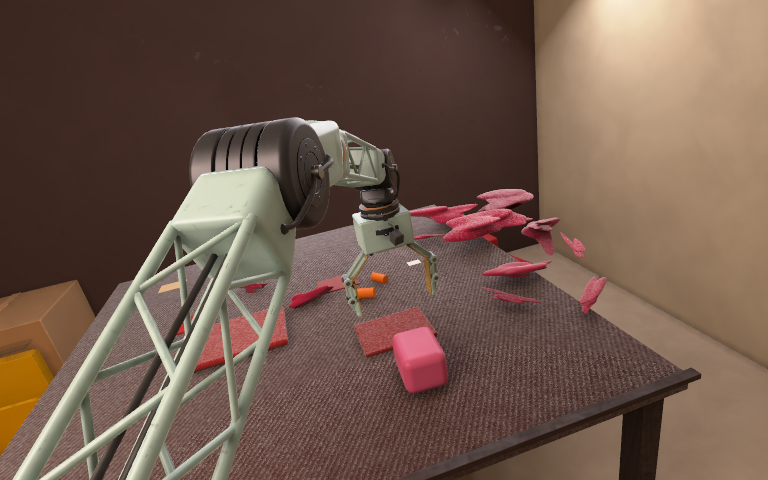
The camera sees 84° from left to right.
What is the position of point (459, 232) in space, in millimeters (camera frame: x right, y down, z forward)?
(350, -35, 1989)

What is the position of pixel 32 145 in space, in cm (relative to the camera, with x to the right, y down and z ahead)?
(-204.4, -54.9, 249.8)

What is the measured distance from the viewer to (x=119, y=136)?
260.2cm

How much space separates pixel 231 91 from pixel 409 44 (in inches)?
47.48

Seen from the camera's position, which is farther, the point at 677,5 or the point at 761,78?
the point at 677,5

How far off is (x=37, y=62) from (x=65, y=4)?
355 mm

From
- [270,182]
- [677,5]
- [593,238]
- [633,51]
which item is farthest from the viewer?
[593,238]

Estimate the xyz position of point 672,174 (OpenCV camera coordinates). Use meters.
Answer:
(1.546, -0.351, 2.302)

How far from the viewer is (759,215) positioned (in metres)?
1.928

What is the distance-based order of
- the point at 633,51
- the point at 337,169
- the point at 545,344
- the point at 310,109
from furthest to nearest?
the point at 310,109 > the point at 633,51 > the point at 545,344 > the point at 337,169

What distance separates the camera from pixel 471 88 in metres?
3.103

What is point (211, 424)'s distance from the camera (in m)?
1.258

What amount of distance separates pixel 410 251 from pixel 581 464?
1169 millimetres

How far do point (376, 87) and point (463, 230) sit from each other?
4.662 ft

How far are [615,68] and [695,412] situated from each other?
72.95 inches

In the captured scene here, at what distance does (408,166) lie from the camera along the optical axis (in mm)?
3166

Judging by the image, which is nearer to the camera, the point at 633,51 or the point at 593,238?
the point at 633,51

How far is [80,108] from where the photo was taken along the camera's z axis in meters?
2.502

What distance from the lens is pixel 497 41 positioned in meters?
3.042

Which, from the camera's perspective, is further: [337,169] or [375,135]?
[375,135]

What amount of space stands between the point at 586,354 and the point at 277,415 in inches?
36.44

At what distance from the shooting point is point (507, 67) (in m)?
3.125

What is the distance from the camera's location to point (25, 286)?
2.731 m
